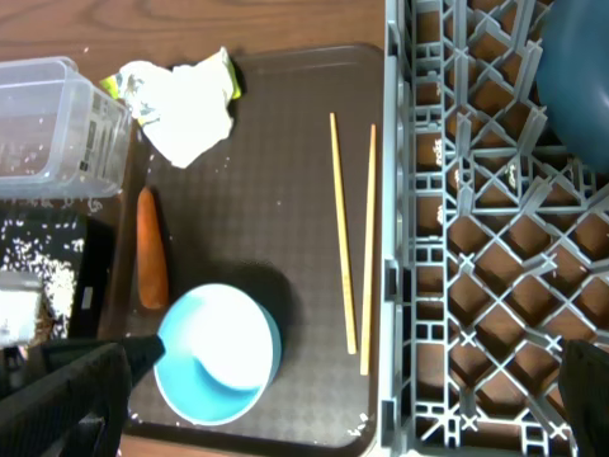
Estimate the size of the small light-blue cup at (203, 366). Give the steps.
Actual size ≈ 11.9 cm
Opposite edges: (171, 407), (255, 302)
Size in the image = √((255 - 171)² + (407 - 302)²) = 134 px
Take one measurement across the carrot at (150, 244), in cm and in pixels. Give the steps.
Actual size ≈ 13.4 cm
Opposite edges: (147, 188), (154, 308)
Size in the image = √((154 - 147)² + (308 - 188)²) = 120 px
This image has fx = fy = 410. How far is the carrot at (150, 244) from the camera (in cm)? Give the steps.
Depth = focal length × actual size / size in the image = 410 × 13.4 / 120 = 45.8 cm
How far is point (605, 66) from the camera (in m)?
0.280
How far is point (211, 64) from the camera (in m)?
0.436
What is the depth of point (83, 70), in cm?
53.6
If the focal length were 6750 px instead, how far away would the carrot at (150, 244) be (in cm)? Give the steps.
Depth = focal length × actual size / size in the image = 6750 × 13.4 / 120 = 753.8 cm
